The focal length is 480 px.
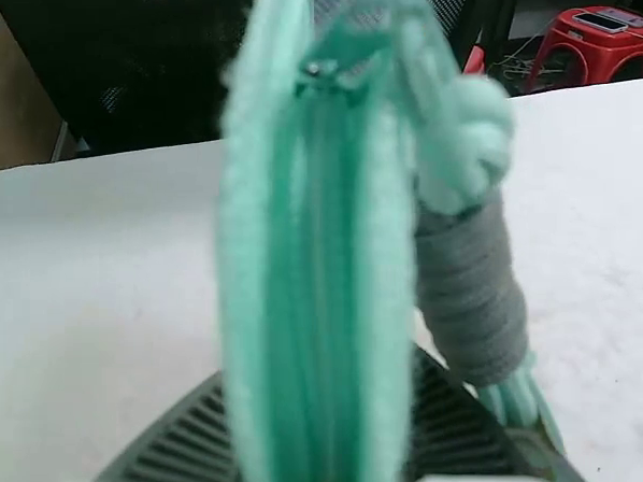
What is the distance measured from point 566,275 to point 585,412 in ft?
0.320

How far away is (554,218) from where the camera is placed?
358 mm

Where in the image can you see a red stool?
(597, 39)

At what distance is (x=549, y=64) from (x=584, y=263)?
1.384 meters

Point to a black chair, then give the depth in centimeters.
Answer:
(118, 65), 48.9 centimeters

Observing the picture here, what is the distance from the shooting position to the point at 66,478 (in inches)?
9.11

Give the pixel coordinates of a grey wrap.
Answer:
(469, 279)

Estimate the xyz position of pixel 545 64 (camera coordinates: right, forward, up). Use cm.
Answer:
(68.6, 149.5, 54.1)

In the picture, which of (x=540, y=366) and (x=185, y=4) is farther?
(x=185, y=4)

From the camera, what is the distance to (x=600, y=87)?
1.672ft

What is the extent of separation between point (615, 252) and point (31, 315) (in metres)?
0.383

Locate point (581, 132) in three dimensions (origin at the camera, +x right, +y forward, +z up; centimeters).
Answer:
(23.7, 44.5, 9.9)

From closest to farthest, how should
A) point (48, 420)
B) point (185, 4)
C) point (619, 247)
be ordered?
point (48, 420), point (619, 247), point (185, 4)

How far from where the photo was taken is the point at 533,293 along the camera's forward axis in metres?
0.307

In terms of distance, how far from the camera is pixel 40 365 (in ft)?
0.909

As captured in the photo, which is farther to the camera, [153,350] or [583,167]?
[583,167]

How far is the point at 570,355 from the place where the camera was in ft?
0.898

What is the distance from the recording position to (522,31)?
1801 millimetres

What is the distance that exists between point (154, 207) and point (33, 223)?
86 mm

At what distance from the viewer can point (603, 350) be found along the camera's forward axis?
276 mm
